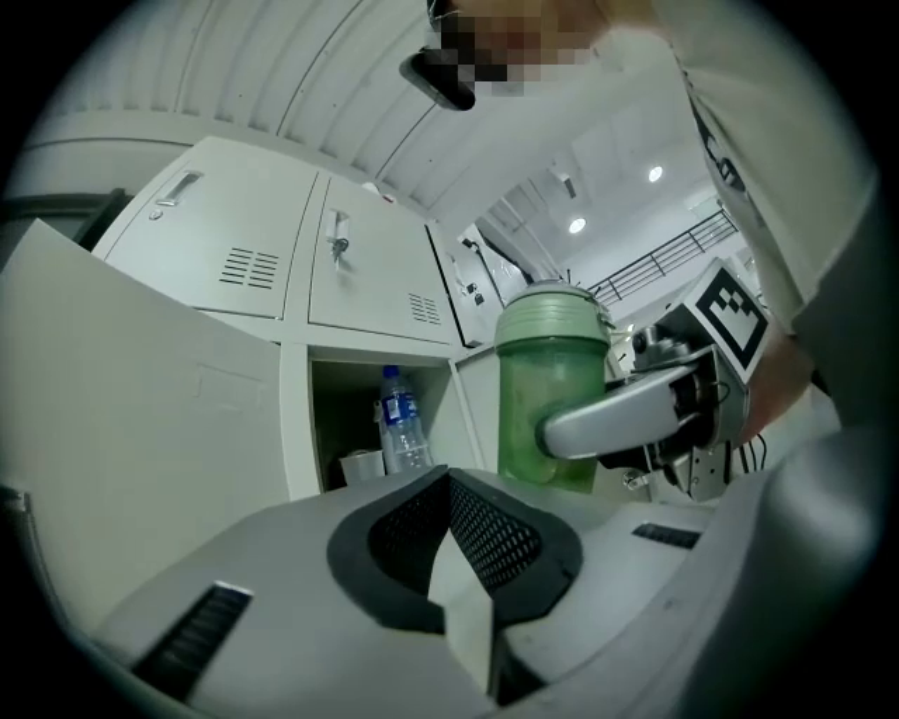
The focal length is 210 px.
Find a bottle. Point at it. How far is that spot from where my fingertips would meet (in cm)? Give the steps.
Where the fingertips would meet: at (464, 457), depth ≈ 11.0 cm
Bottle: at (398, 403), depth ≈ 36.6 cm
Ahead = object depth - fingertip depth = 36.6 - 11.0 = 25.6 cm
Right of the fingertips ≈ -10.0 cm
Down from the fingertips ≈ 2.4 cm
Straight-line distance = √(ahead² + right² + down²) = √(25.6² + (-10.0)² + 2.4²) = 27.6 cm
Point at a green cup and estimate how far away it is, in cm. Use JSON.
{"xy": [551, 330], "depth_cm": 11.5}
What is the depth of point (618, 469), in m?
0.234
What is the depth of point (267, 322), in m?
0.195
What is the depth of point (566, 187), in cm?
335.5
